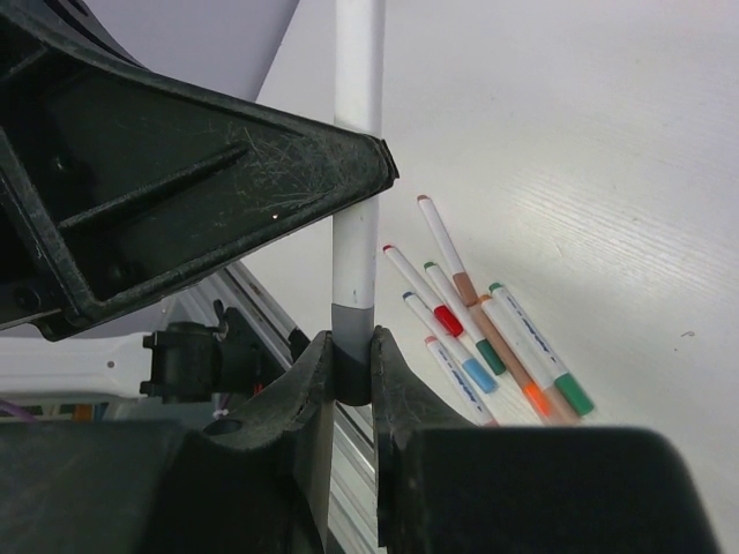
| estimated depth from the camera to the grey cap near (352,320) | 132 millimeters |
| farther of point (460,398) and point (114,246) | Point (460,398) |
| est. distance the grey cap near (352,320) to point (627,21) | 368 millimeters |
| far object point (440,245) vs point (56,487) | Point (440,245) |
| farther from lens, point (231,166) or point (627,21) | Point (627,21) |
